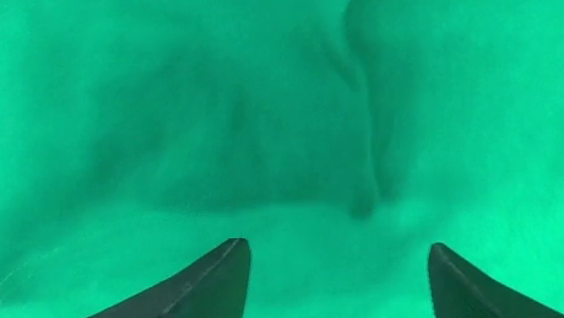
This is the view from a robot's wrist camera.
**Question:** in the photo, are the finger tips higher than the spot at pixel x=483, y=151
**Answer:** no

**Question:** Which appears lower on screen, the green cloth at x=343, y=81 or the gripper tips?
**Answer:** the gripper tips

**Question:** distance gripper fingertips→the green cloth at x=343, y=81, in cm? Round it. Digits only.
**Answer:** 5

